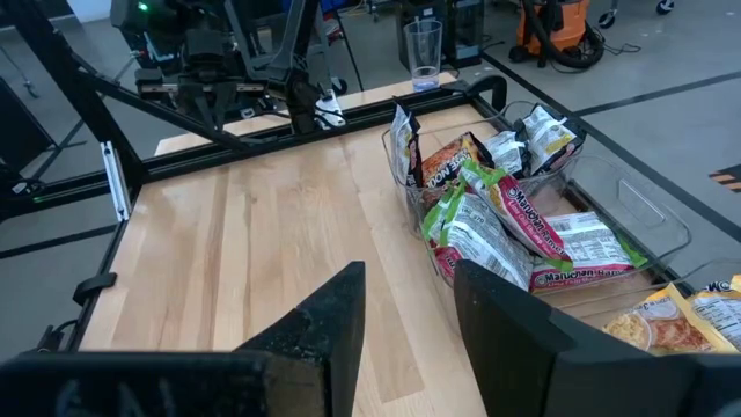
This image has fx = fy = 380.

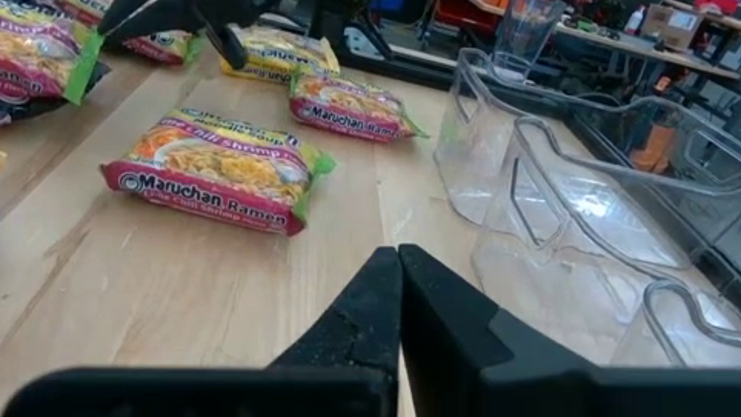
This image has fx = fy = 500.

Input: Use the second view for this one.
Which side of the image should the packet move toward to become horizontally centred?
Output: right
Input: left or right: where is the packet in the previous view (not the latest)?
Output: right
